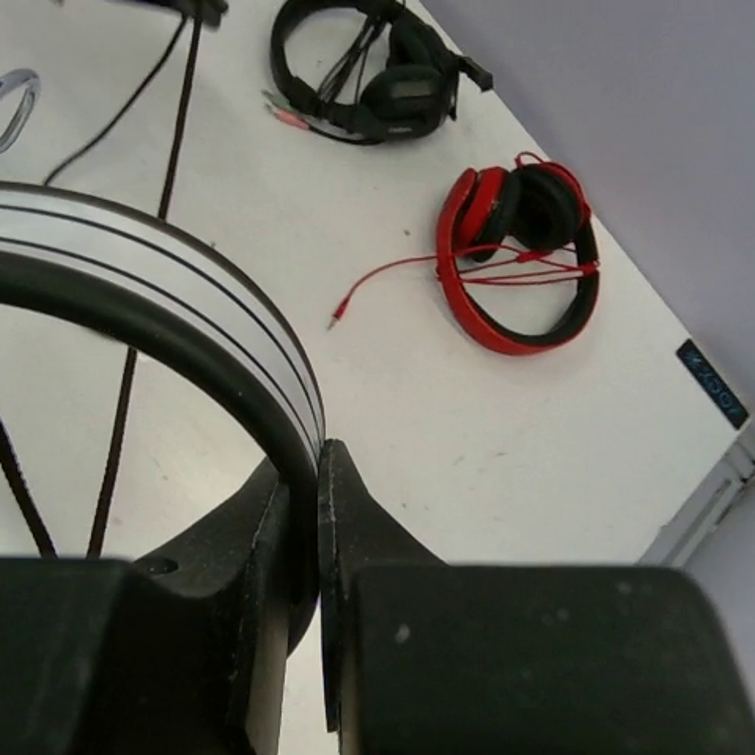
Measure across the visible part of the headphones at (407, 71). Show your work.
Actual size ≈ 20.3 cm
Opposite edges: (272, 71), (485, 71)
Size in pixels = 485 - 272 = 213 px
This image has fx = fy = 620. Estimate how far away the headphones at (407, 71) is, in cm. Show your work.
Distance from the camera = focal length * actual size / size in pixels = 620 * 20.3 / 213 = 59.1 cm
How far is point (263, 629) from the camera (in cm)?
6.5
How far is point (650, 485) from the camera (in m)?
0.613
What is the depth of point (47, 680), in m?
0.031
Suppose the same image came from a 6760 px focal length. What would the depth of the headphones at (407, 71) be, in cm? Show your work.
Distance from the camera = focal length * actual size / size in pixels = 6760 * 20.3 / 213 = 644.3 cm
